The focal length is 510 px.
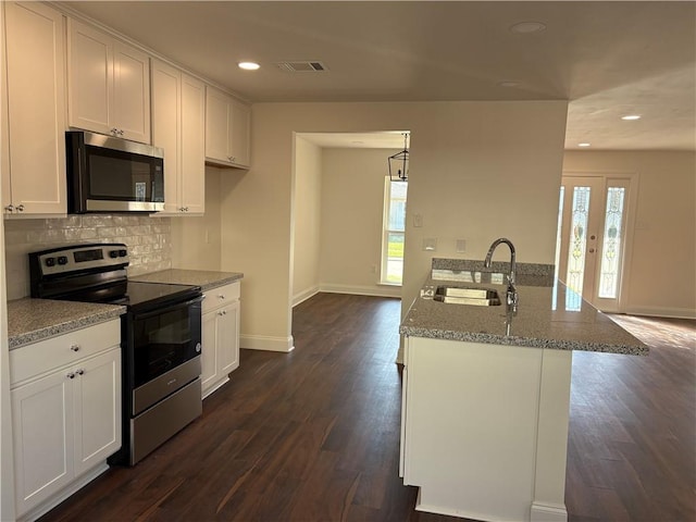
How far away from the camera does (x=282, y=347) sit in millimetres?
4863

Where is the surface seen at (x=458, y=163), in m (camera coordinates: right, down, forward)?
(0.95, -0.84, 4.36)

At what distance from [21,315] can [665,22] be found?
3284 mm

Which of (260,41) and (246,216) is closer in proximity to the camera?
(260,41)

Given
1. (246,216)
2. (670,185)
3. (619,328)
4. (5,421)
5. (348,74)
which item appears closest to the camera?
(5,421)

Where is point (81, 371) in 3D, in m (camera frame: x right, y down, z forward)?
(-1.22, 0.50, 2.30)

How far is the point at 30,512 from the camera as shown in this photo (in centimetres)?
218

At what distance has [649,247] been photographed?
717cm

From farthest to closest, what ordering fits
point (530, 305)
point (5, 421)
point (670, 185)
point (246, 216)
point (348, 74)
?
point (670, 185) → point (246, 216) → point (348, 74) → point (530, 305) → point (5, 421)

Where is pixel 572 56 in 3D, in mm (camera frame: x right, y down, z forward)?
(1309, -1195, 2945)

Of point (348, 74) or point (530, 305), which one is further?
point (348, 74)

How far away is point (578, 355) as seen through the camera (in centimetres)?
506

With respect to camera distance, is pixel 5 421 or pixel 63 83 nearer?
pixel 5 421

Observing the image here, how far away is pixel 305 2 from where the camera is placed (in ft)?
7.58

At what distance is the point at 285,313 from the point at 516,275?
2135 millimetres

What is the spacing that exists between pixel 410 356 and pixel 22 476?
66.1 inches

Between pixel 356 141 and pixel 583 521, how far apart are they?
223 inches

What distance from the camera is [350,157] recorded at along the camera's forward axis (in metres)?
8.01

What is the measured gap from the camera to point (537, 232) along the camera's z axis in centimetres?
427

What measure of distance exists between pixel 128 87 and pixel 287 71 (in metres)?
1.06

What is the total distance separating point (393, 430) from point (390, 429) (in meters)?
0.02

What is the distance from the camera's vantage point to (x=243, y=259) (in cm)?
488

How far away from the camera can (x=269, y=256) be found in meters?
4.82
